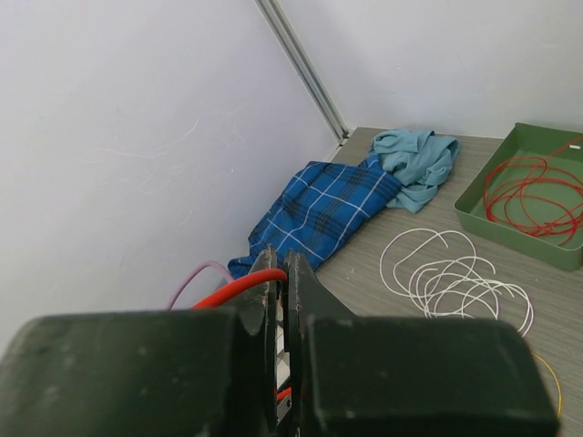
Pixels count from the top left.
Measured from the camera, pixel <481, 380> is 1.2 in away.
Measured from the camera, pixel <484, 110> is 26.0 in away.
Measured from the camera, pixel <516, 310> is 19.6 in away.
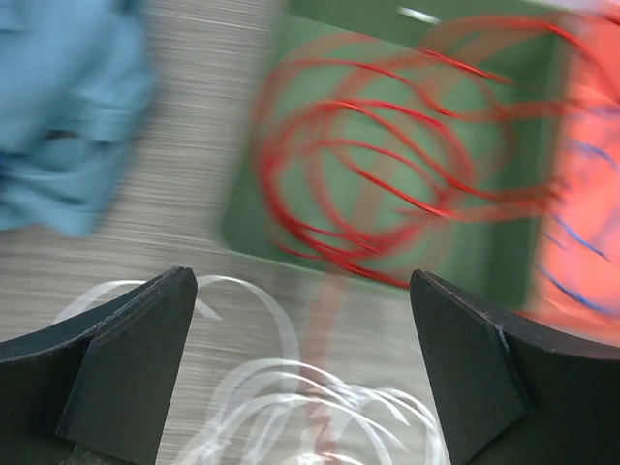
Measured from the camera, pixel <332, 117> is 10.9 in away.
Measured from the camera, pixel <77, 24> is 8.5 in away.
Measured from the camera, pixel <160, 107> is 10.5 in away.
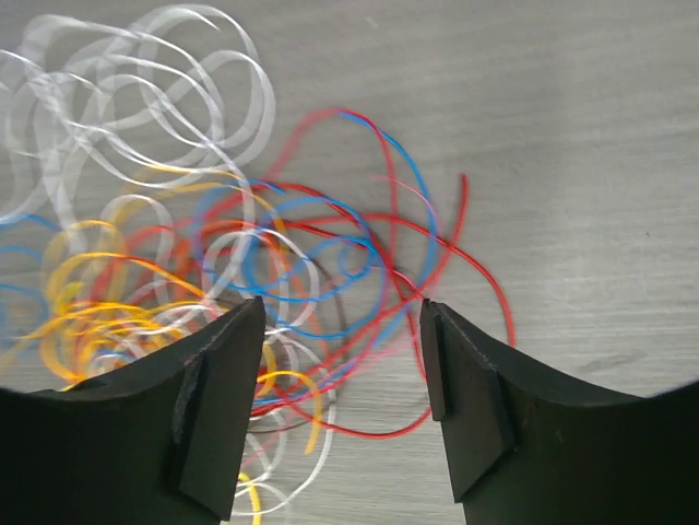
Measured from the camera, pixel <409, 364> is 11.2 in away.
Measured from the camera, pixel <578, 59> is 9.6 in away.
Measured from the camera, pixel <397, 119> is 10.6 in away.
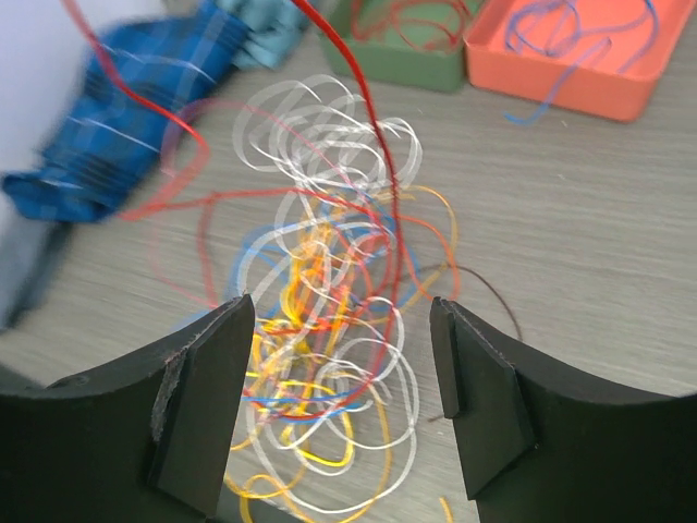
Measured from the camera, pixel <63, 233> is 22.8 in away.
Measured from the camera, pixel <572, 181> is 16.1 in away.
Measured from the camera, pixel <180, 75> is 22.0 in away.
